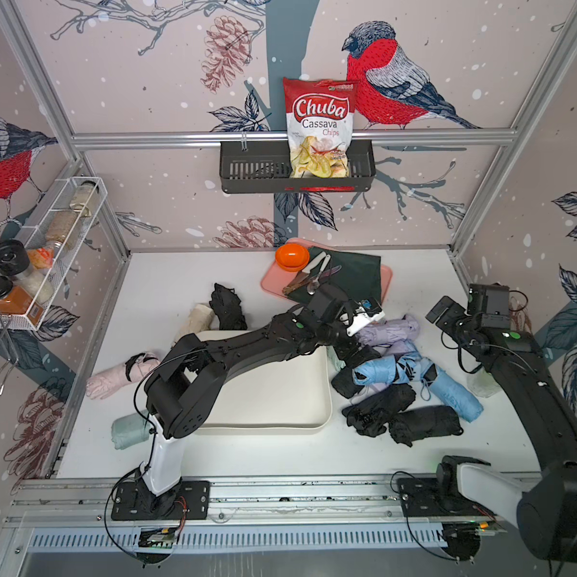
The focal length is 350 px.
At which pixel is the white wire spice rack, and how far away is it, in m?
(18, 290), 0.632 m
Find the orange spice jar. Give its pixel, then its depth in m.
(3, 295), 0.601 m
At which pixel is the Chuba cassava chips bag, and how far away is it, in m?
(319, 112), 0.827 m
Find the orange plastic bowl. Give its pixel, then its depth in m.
(289, 257), 1.152 m
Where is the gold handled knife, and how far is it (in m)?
(304, 273), 1.156 m
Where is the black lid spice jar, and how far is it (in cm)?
(10, 257), 62.9 cm
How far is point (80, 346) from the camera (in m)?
1.026
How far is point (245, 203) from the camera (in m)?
1.154
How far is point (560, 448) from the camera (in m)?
0.426
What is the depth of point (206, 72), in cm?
85.2
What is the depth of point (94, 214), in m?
0.892
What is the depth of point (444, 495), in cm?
67.9
